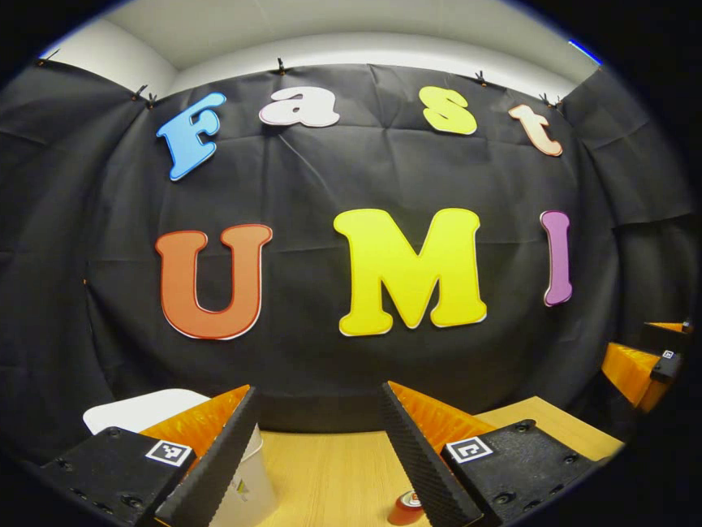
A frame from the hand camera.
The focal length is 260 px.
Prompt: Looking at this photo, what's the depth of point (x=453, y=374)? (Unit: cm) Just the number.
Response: 52.4

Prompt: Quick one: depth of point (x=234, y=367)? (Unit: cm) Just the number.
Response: 50.6

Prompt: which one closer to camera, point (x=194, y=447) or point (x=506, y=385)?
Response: point (x=194, y=447)

